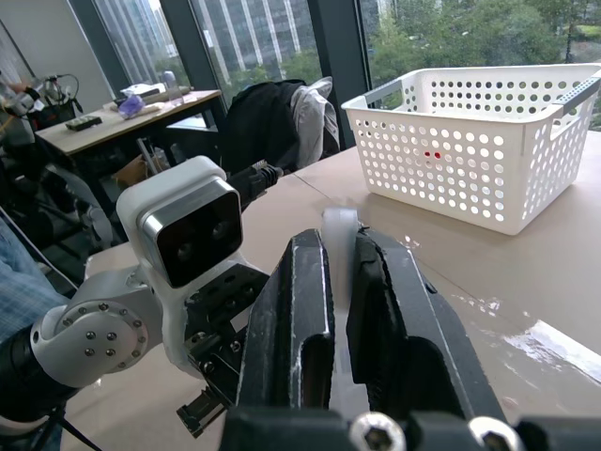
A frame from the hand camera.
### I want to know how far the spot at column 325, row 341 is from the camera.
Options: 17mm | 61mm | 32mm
61mm

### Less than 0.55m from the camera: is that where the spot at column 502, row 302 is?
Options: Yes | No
Yes

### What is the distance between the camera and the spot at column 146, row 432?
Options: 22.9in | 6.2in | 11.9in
11.9in

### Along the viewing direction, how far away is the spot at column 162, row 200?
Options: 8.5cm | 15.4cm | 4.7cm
15.4cm

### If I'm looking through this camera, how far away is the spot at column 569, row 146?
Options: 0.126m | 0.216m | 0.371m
0.371m

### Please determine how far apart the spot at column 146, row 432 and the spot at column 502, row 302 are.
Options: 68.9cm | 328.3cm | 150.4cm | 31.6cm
31.6cm

